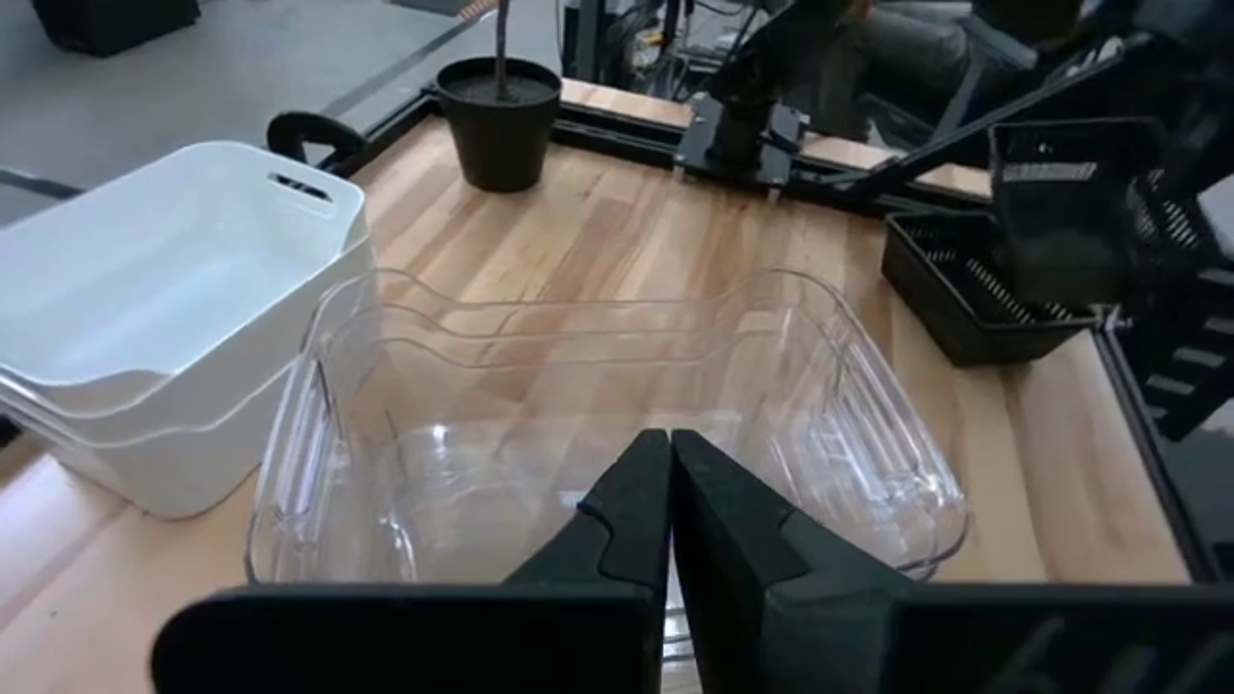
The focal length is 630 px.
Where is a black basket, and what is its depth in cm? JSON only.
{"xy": [988, 330], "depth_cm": 49.3}
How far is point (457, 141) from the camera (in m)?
0.621
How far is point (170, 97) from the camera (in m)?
2.477
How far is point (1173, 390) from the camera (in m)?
0.708
